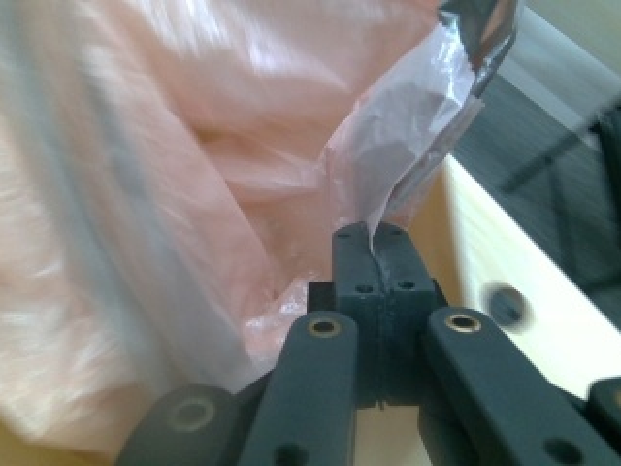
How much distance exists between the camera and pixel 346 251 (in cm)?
9.4

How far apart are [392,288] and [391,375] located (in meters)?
0.017

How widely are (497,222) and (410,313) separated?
45.0cm

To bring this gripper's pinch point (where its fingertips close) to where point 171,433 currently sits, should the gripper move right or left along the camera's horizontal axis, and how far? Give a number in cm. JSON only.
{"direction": "left", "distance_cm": 3.1}

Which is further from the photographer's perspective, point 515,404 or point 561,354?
point 561,354

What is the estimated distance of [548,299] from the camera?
0.438 m

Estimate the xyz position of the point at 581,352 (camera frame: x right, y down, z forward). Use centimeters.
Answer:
(27.5, 12.1, 41.3)

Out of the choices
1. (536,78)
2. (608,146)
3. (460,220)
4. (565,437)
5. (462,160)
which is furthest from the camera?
(536,78)

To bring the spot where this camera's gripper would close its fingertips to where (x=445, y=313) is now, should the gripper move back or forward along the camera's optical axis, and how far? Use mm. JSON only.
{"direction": "back", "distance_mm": 39}

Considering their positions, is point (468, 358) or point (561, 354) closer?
point (468, 358)

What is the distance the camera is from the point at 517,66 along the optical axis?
1632mm

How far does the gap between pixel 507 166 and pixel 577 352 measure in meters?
1.098

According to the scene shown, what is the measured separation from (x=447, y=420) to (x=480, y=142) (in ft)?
4.936

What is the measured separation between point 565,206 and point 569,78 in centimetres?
58.4

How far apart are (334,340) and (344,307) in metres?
0.013

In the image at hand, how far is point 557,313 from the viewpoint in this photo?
0.432 m

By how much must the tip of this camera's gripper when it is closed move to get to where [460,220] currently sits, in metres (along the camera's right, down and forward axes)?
(0.160, -0.021, 0.366)

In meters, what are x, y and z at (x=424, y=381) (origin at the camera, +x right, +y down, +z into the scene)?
(0.021, 0.028, 0.078)

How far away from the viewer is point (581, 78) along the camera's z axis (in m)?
1.505

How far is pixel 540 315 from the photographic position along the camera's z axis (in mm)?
430

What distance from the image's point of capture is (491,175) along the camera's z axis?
135.5 centimetres

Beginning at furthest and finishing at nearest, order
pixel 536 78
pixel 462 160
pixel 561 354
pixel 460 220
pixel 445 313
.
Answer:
pixel 536 78 > pixel 462 160 > pixel 460 220 > pixel 561 354 > pixel 445 313

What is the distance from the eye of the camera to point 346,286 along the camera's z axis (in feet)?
0.265

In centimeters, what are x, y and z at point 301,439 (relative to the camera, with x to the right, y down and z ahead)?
(-0.1, 2.4, 4.8)

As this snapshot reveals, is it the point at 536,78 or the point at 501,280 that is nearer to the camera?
the point at 501,280

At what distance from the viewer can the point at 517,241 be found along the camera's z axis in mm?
470

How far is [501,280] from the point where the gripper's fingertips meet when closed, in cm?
38.8
